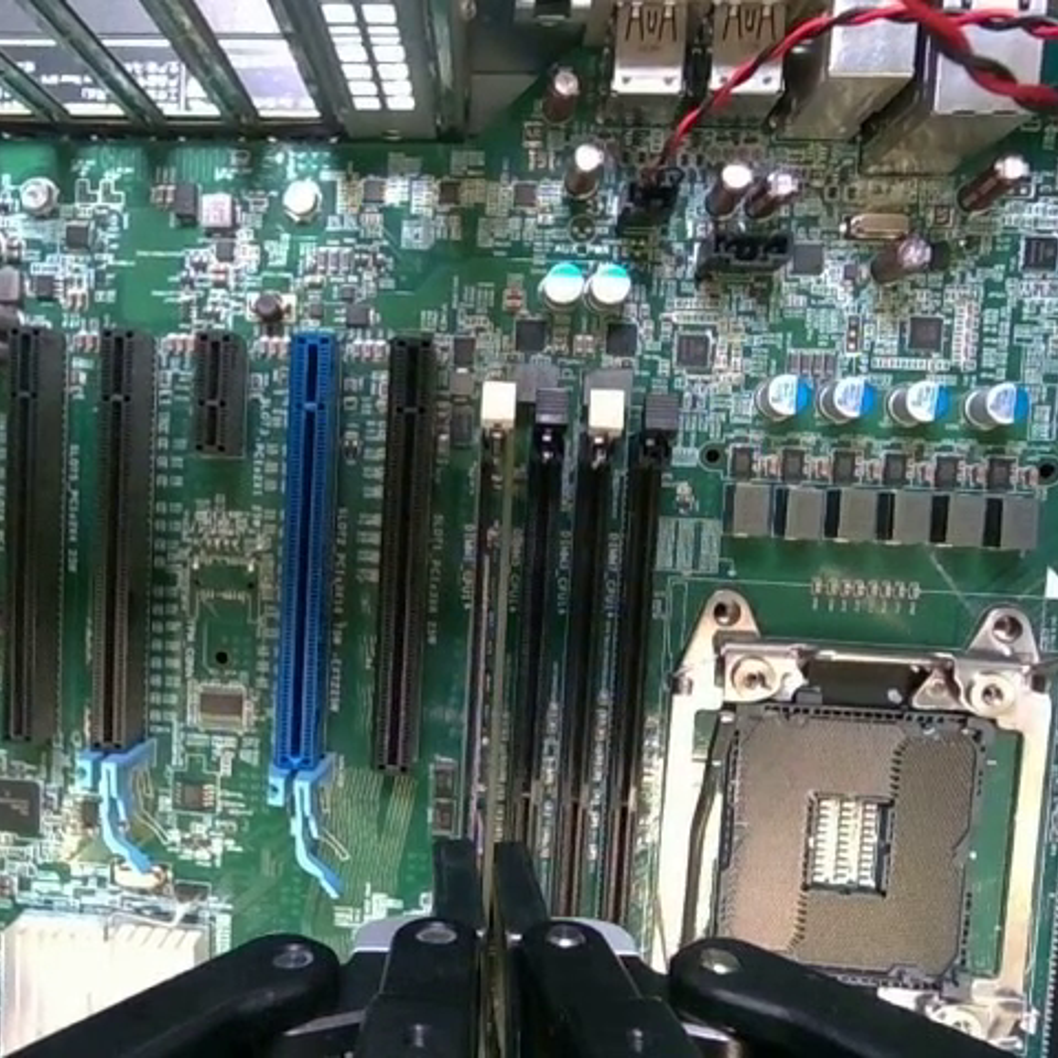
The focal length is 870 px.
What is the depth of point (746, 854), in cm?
18.3
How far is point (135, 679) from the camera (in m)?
0.191
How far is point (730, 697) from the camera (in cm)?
17.8
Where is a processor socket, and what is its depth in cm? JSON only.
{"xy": [856, 816], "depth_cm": 18.2}
